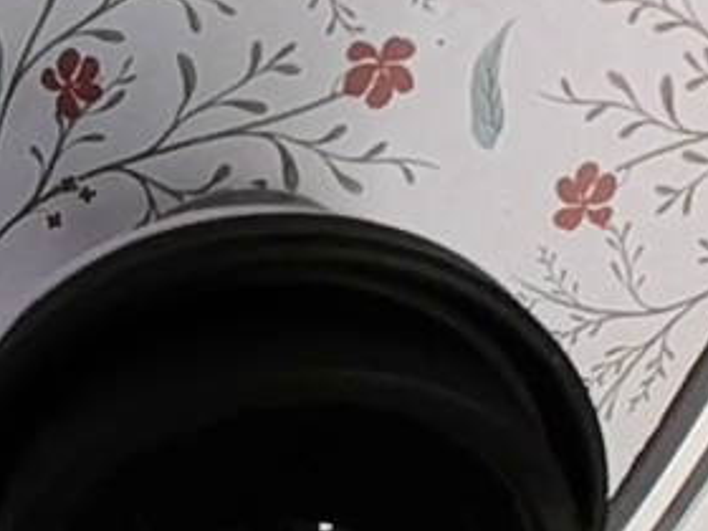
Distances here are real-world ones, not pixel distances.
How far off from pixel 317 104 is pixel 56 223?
7.0cm

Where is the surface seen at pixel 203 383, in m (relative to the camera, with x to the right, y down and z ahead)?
(-0.015, 0.012, 0.083)

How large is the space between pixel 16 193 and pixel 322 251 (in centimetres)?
13.2

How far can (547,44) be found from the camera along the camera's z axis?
0.208 meters

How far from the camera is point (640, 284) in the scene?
0.746 feet

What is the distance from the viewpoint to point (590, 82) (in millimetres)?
212

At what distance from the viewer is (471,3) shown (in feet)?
0.667

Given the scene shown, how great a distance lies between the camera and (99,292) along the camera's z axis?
9.0cm

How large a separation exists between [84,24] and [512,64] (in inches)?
4.12

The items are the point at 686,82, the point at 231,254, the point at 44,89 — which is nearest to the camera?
the point at 231,254

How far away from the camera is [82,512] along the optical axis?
0.274 ft

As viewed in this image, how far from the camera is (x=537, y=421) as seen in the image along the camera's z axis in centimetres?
9.7

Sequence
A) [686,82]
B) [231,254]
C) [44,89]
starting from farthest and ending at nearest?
[686,82] → [44,89] → [231,254]

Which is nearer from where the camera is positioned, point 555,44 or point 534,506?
point 534,506

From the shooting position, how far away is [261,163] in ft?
0.674

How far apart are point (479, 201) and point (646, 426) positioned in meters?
0.085

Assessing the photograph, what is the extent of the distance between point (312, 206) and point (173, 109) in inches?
1.61

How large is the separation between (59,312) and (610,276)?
0.169 meters

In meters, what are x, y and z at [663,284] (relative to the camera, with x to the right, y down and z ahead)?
(0.086, 0.006, 0.228)

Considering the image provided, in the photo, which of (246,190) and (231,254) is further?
(246,190)

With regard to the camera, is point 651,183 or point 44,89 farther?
point 651,183

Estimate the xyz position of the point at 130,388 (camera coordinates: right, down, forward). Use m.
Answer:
(-0.023, 0.013, 0.085)

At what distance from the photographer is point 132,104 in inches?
7.79
